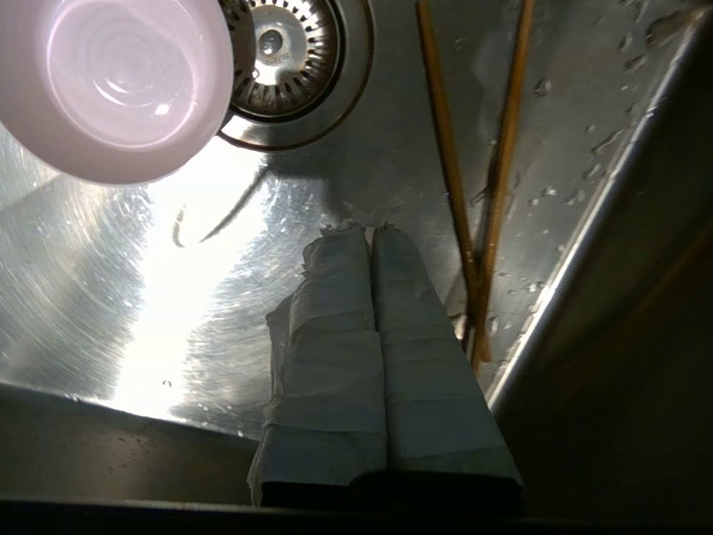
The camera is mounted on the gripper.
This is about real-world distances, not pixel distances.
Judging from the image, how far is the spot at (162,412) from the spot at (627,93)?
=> roughly 37.5 cm
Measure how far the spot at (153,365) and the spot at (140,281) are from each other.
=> roughly 6.0 cm
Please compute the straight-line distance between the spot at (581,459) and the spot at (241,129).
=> roughly 29.0 cm
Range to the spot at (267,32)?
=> roughly 27.7 cm
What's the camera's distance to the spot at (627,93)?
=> roughly 31.8 cm
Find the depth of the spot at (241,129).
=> roughly 28.9 cm
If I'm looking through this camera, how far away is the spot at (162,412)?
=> roughly 32.5 cm
